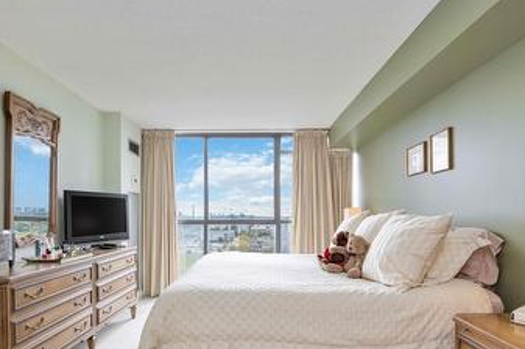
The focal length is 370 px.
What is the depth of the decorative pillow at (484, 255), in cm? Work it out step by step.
Endpoints: (494, 233), (476, 282)
Real size ≈ 31.3 cm
Apparent size = √((494 - 476)² + (282 - 233)²) = 52 px
Distance from the camera = focal length · real size / apparent size = 370 · 31.3 / 52 = 222.7 cm
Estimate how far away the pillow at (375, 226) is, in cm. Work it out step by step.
Endpoints: (366, 241), (403, 210)
Real size ≈ 40.4 cm
Apparent size = √((403 - 366)² + (241 - 210)²) = 48 px
Distance from the camera = focal length · real size / apparent size = 370 · 40.4 / 48 = 311.4 cm
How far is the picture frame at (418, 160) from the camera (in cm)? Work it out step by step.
Endpoints: (417, 143), (417, 175)
Real size ≈ 28.8 cm
Apparent size = 175 - 143 = 32 px
Distance from the camera = focal length · real size / apparent size = 370 · 28.8 / 32 = 333.0 cm
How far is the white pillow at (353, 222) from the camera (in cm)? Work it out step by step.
Endpoints: (336, 231), (369, 212)
Real size ≈ 37.6 cm
Apparent size = √((369 - 336)² + (231 - 212)²) = 38 px
Distance from the camera = focal length · real size / apparent size = 370 · 37.6 / 38 = 366.1 cm
